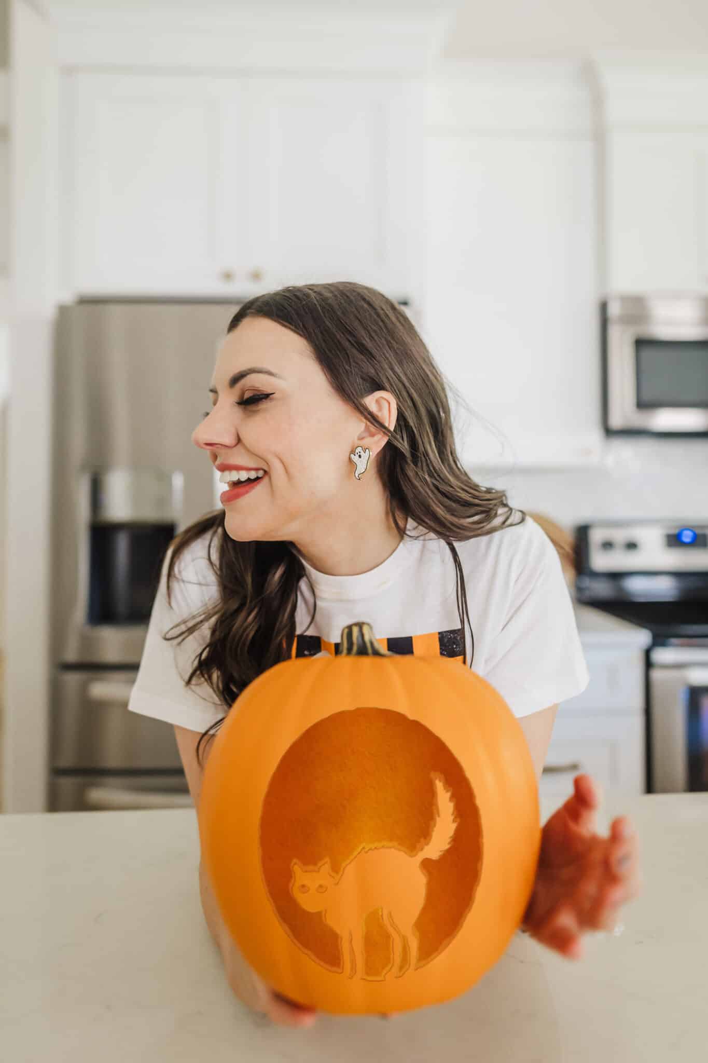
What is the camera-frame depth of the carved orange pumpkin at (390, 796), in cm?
42.7
